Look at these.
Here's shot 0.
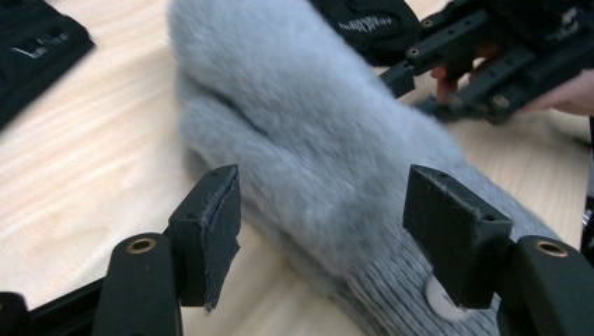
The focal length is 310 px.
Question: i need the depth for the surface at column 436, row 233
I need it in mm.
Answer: about 85 millimetres

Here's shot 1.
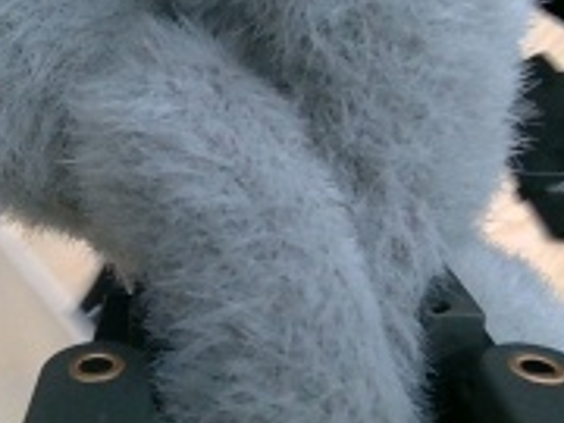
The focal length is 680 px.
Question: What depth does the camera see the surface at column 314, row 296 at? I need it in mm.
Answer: about 72 millimetres

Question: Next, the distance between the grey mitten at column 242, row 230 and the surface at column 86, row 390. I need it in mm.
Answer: about 23 millimetres

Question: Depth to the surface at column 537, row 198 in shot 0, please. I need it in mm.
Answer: about 238 millimetres

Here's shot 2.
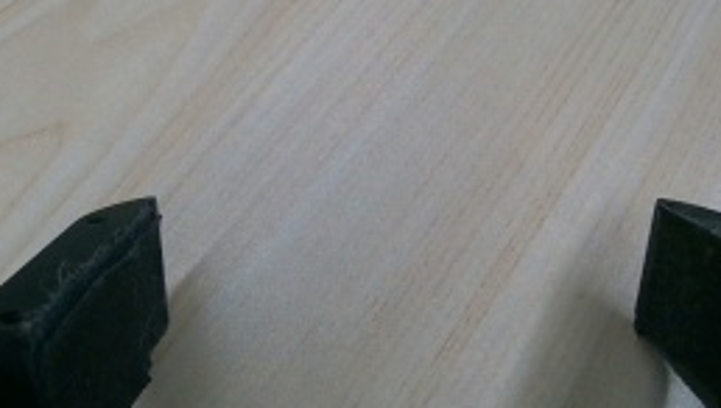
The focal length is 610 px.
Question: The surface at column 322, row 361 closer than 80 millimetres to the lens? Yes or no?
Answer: no

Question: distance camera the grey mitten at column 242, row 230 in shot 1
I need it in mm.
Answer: about 72 millimetres

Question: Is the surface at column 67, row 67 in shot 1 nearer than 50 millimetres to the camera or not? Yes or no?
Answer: no

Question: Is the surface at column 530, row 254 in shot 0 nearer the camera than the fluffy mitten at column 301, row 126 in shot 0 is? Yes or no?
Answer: yes

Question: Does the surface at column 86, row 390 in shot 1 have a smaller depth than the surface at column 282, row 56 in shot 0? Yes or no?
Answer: yes

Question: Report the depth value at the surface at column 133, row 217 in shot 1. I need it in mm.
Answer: about 75 millimetres

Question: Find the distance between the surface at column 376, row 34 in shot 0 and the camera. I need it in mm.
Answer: about 271 millimetres

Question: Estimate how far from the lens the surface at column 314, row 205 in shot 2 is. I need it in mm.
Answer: about 114 millimetres

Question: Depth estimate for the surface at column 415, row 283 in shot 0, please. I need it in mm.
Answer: about 135 millimetres

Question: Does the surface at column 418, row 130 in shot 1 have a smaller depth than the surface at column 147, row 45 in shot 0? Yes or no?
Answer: yes

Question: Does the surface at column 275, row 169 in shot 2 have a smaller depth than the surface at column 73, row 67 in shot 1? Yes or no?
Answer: no

